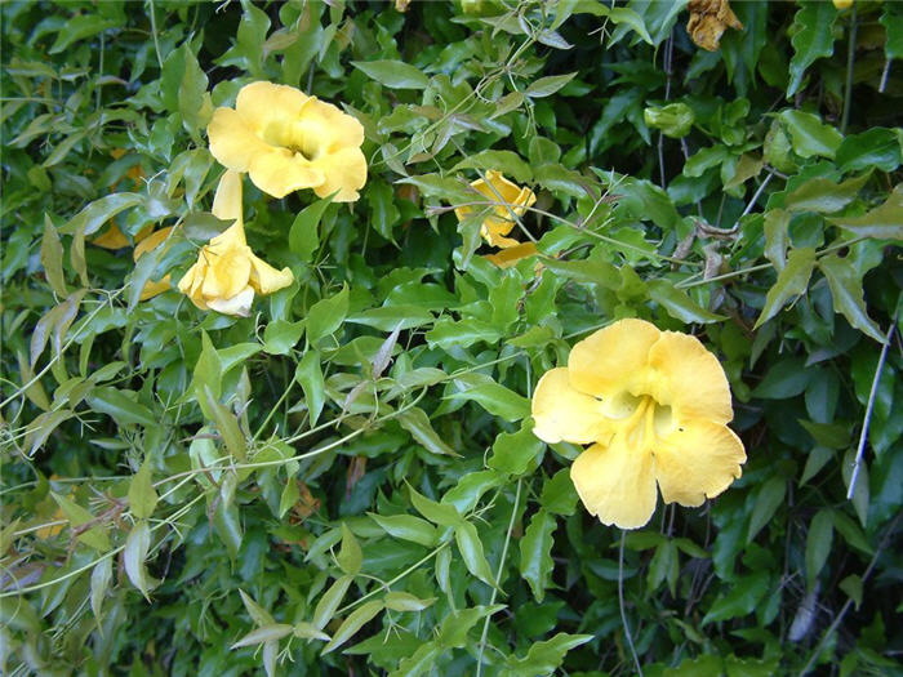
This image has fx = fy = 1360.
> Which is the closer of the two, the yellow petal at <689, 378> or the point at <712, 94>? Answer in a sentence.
Of the yellow petal at <689, 378> and the point at <712, 94>, nearest the camera position is the yellow petal at <689, 378>.
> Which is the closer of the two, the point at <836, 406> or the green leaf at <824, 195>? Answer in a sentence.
Of the point at <836, 406> and the green leaf at <824, 195>, nearest the camera position is the green leaf at <824, 195>.
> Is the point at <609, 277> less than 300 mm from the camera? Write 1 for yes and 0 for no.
0
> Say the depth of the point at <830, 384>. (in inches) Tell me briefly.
The point at <830, 384> is at a depth of 23.9 in.
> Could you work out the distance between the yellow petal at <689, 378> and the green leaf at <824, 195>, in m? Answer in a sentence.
Between the yellow petal at <689, 378> and the green leaf at <824, 195>, the distance is 0.090 m.
